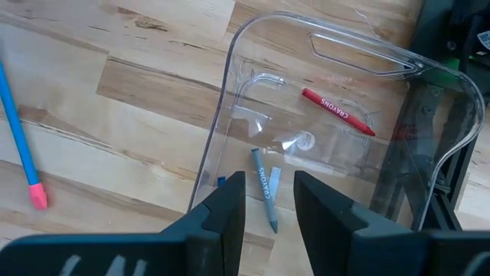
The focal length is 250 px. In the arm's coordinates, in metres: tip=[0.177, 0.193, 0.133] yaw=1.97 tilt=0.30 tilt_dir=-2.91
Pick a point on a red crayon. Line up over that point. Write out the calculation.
Red crayon: pixel (314, 96)
Going straight down, the gripper lands at: (253, 148)
Error right in the image ≈ 0.062 m
Error up in the image ≈ 0.053 m
Image right, in the arm's axes = (cos(yaw), sin(yaw)) = (cos(1.97), sin(1.97)) = (-0.389, 0.921)
Image up, in the arm's axes = (-sin(yaw), cos(yaw)) = (-0.921, -0.389)
Move = error right * image right + error up * image up = 0.062 * (-0.389, 0.921) + 0.053 * (-0.921, -0.389) = (-0.073, 0.036) m
Goal = tip + move = (0.177, 0.193) + (-0.073, 0.036) = (0.104, 0.229) m
Length of the move = sqrt((-0.073)^2 + 0.036^2) = 0.081 m
Lined up before moving (within 0.02 m)? 0.081 >= 0.02, so no
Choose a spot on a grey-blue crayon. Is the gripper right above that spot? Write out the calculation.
Grey-blue crayon: pixel (256, 153)
Going straight down, the gripper lands at: (253, 148)
Error right in the image ≈ 0.003 m
Error up in the image ≈ -0.004 m
Image right, in the arm's axes = (cos(yaw), sin(yaw)) = (cos(1.97), sin(1.97)) = (-0.389, 0.921)
Image up, in the arm's axes = (-sin(yaw), cos(yaw)) = (-0.921, -0.389)
Move = error right * image right + error up * image up = 0.003 * (-0.389, 0.921) + (-0.004) * (-0.921, -0.389) = (0.003, 0.004) m
Goal = tip + move = (0.177, 0.193) + (0.003, 0.004) = (0.180, 0.197) m
Length of the move = sqrt(0.003^2 + 0.004^2) = 0.005 m
Lined up (within 0.02 m)? 0.005 < 0.02, so yes
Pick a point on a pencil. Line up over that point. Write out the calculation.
Pencil: pixel (36, 188)
Going straight down, the gripper lands at: (253, 148)
Error right in the image ≈ -0.206 m
Error up in the image ≈ -0.035 m
Image right, in the arm's axes = (cos(yaw), sin(yaw)) = (cos(1.97), sin(1.97)) = (-0.389, 0.921)
Image up, in the arm's axes = (-sin(yaw), cos(yaw)) = (-0.921, -0.389)
Move = error right * image right + error up * image up = -0.206 * (-0.389, 0.921) + (-0.035) * (-0.921, -0.389) = (0.112, -0.176) m
Goal = tip + move = (0.177, 0.193) + (0.112, -0.176) = (0.289, 0.017) m
Length of the move = sqrt(0.112^2 + (-0.176)^2) = 0.209 m
Lined up before moving (within 0.02 m)? 0.209 >= 0.02, so no
